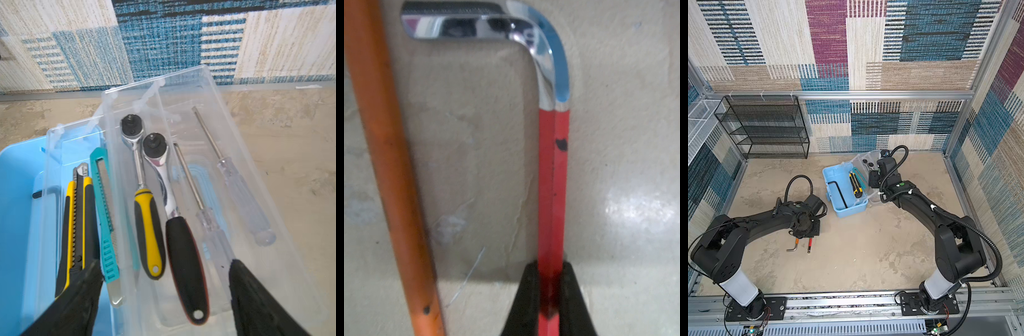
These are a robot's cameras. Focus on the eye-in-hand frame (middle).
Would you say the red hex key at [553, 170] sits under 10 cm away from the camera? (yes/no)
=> Yes.
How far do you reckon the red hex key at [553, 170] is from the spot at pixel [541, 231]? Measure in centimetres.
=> 2.5 cm.
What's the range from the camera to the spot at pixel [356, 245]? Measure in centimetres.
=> 11.0 cm.
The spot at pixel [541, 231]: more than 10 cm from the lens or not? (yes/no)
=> No.
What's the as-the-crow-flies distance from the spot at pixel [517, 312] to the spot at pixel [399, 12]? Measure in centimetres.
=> 9.9 cm.
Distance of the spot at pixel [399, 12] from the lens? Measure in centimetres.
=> 7.4 cm.
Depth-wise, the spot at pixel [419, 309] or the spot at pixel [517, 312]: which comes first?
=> The spot at pixel [517, 312].
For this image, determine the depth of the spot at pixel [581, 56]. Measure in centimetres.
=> 6.7 cm.
